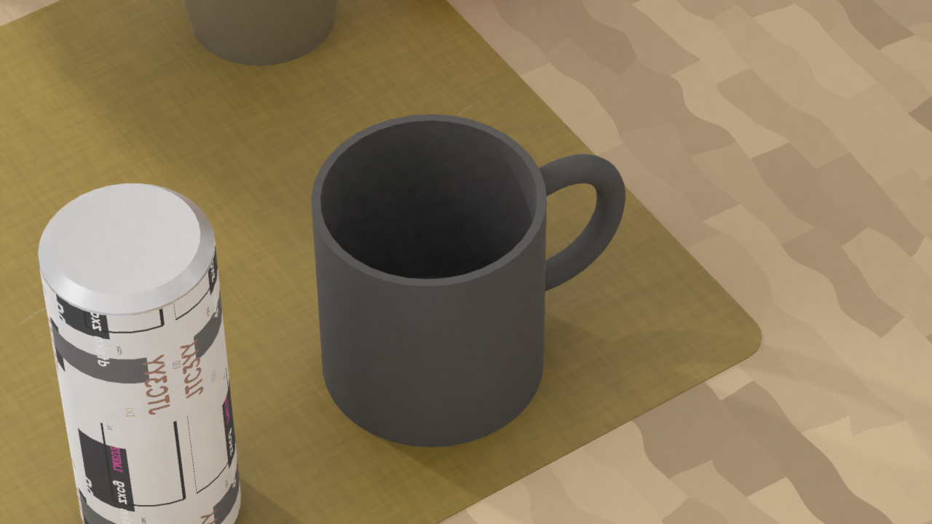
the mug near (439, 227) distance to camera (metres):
1.066
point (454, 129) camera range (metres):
1.028
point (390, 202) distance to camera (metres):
1.052
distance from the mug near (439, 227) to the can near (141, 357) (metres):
0.173
